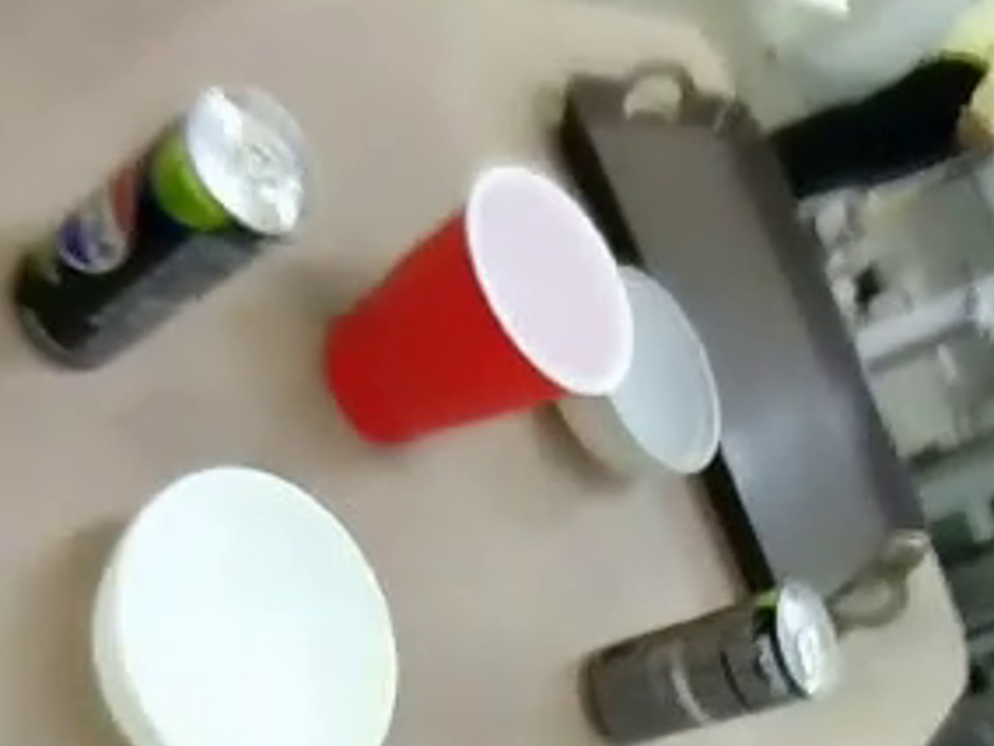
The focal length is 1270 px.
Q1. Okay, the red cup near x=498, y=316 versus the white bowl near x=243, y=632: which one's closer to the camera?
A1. The closer one is the white bowl.

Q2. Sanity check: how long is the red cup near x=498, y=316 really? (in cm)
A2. It measures roughly 12.5 cm.

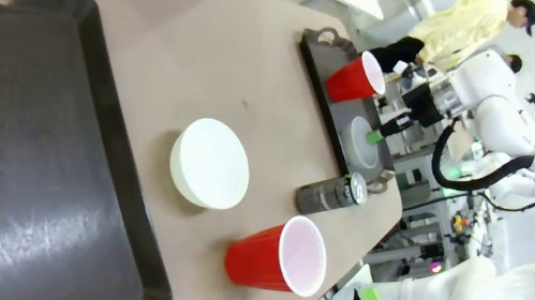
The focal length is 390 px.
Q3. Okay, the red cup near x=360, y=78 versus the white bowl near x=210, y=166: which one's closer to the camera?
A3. The closer one is the white bowl.

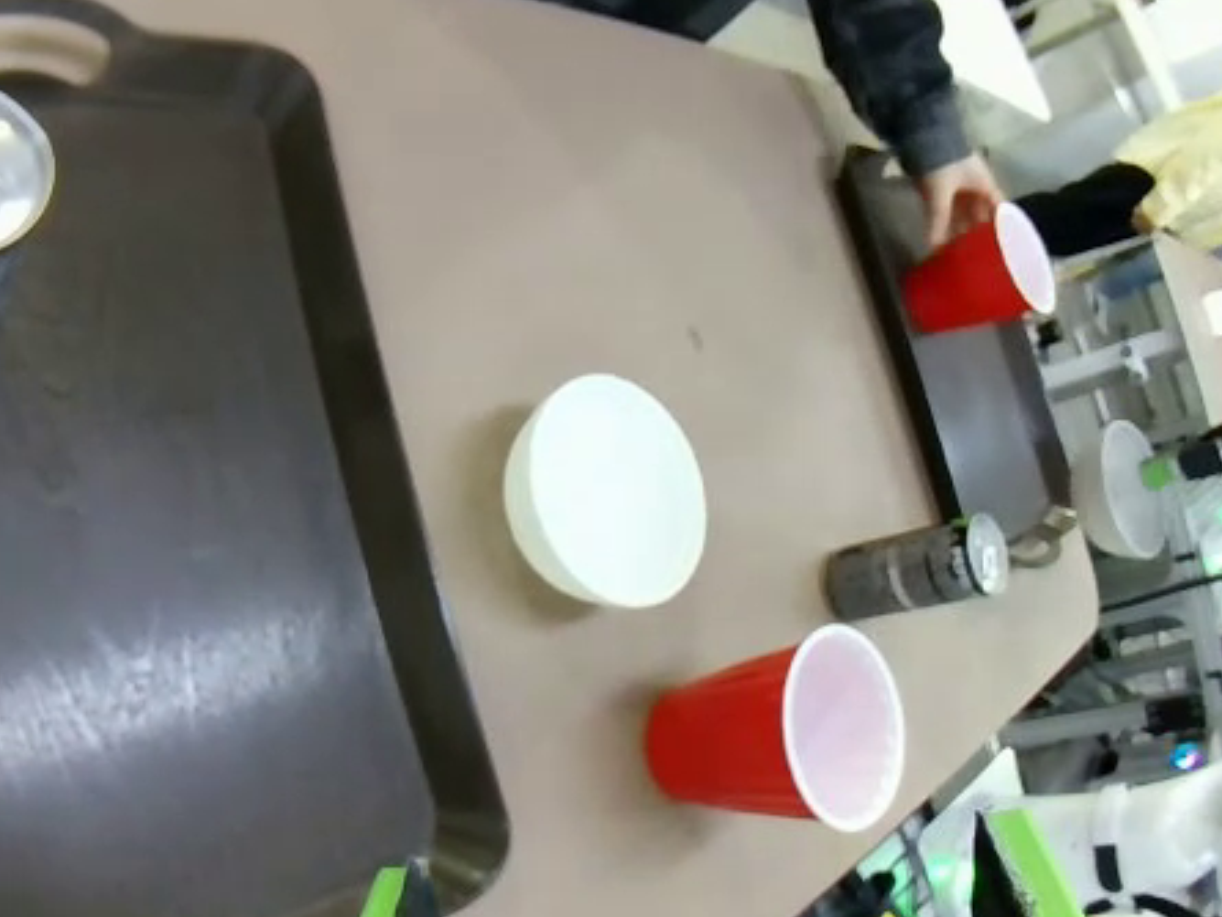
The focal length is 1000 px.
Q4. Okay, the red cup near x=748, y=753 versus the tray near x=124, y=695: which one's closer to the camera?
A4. The closer one is the tray.

